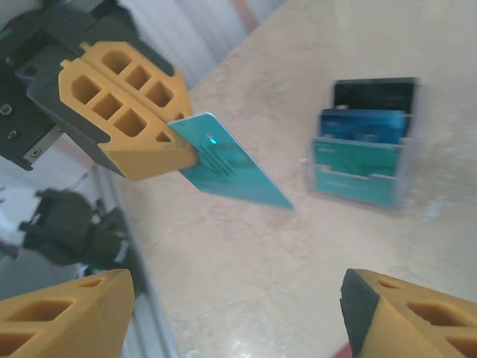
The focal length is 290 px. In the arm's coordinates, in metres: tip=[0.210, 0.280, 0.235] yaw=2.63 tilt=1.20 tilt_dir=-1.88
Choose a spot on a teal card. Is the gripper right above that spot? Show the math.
Teal card: at (227, 166)
Spot straight below the gripper: below the picture
Offset right in the picture: about -0.004 m
Offset up in the picture: about 0.050 m
Picture right, in the arm's axes = (cos(yaw), sin(yaw)) = (cos(2.63), sin(2.63)) = (-0.872, 0.490)
Picture up, in the arm's axes = (-sin(yaw), cos(yaw)) = (-0.490, -0.872)
Move = offset right * picture right + offset up * picture up = -0.004 * (-0.872, 0.490) + 0.050 * (-0.490, -0.872) = (-0.021, -0.046) m
Goal = tip + move = (0.210, 0.280) + (-0.021, -0.046) = (0.189, 0.234) m
Length of the move = sqrt((-0.021)^2 + (-0.046)^2) = 0.051 m
Lined up (within 0.02 m)? 0.051 >= 0.02, so no
